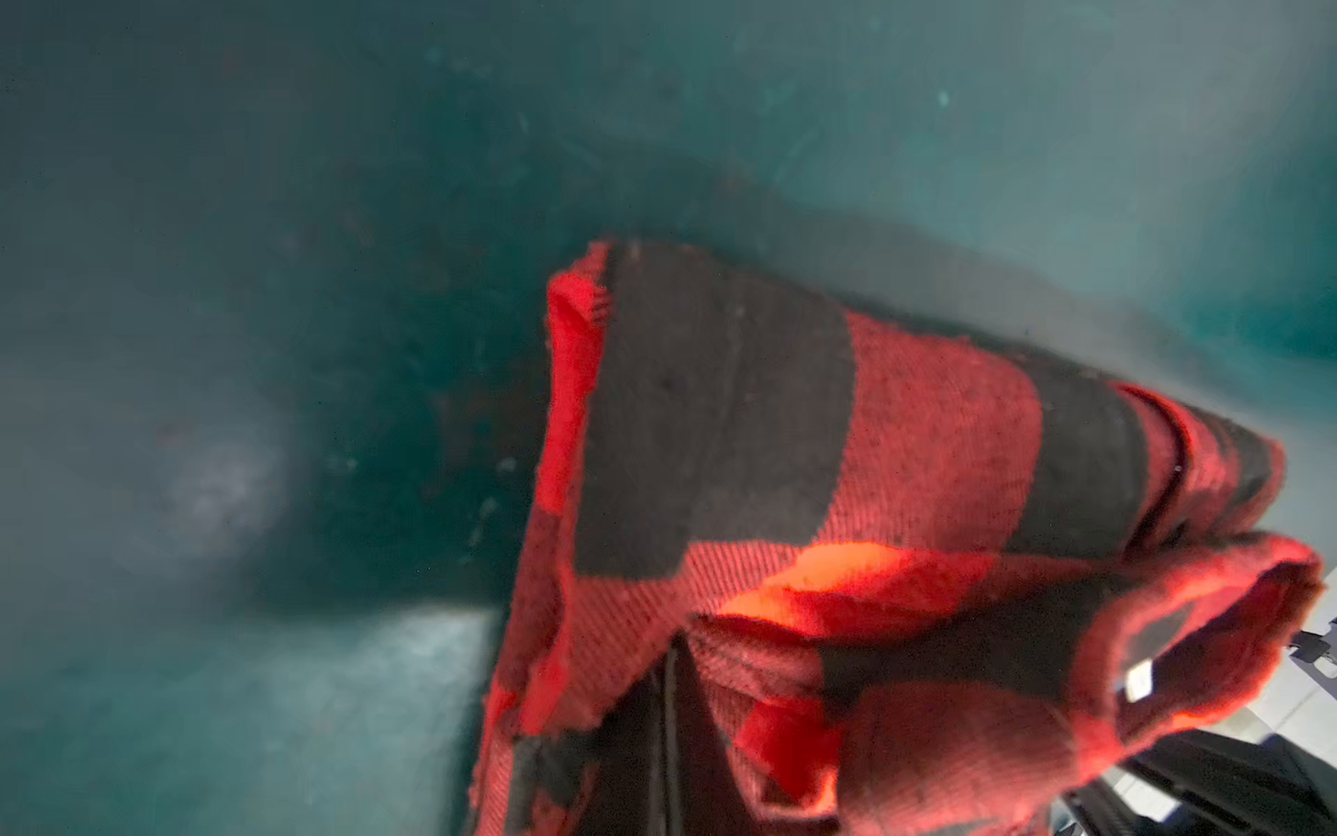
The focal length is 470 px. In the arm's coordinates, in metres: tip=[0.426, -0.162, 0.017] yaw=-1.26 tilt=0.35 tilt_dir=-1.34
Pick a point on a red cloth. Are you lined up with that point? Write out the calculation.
Red cloth: pixel (796, 464)
Spot straight below the gripper: (644, 635)
Gap right in the picture ≈ 0.022 m
Gap up in the picture ≈ 0.046 m
Picture right, in the arm's axes = (cos(yaw), sin(yaw)) = (cos(-1.26), sin(-1.26)) = (0.306, -0.952)
Picture up, in the arm's axes = (-sin(yaw), cos(yaw)) = (0.952, 0.306)
Move = gap right · picture right + gap up · picture up = 0.022 · (0.306, -0.952) + 0.046 · (0.952, 0.306) = (0.051, -0.007) m
Goal = tip + move = (0.426, -0.162) + (0.051, -0.007) = (0.477, -0.169) m
Length of the move = √(0.051² + (-0.007)²) = 0.051 m
Lined up (within 0.02 m)? 0.051 ≥ 0.02, so no
